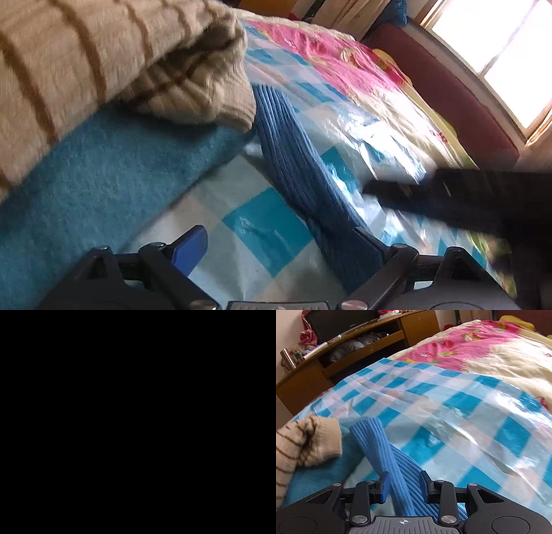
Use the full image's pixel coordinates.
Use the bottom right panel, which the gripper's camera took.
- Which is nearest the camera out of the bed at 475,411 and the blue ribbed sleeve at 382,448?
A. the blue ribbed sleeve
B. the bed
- A.
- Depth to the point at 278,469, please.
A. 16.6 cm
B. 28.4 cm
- A.
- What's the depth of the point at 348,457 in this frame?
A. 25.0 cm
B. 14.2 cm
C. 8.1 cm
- A.
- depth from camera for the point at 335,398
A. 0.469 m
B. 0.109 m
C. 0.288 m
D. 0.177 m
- A.
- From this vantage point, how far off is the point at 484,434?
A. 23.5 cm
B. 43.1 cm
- A.
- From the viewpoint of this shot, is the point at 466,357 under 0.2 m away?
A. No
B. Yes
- A.
